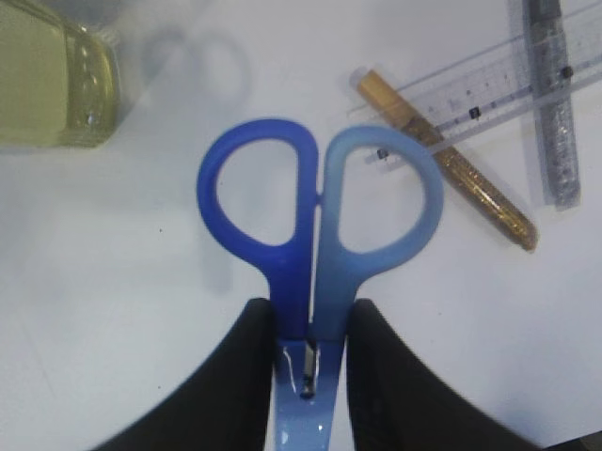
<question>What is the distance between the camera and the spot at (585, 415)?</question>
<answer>The distance between the lens and the spot at (585, 415) is 27.8 centimetres.</answer>
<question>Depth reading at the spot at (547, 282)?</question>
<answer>The spot at (547, 282) is at a depth of 26.4 centimetres.</answer>
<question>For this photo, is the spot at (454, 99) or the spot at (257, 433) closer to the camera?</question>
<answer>For the spot at (454, 99) versus the spot at (257, 433), closer to the camera is the spot at (257, 433).</answer>
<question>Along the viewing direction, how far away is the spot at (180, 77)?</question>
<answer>From where the picture was taken, the spot at (180, 77) is about 24.1 centimetres away.</answer>
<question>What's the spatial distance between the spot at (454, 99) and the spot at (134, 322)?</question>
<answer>distance from the spot at (454, 99) to the spot at (134, 322) is roughly 21.3 centimetres</answer>
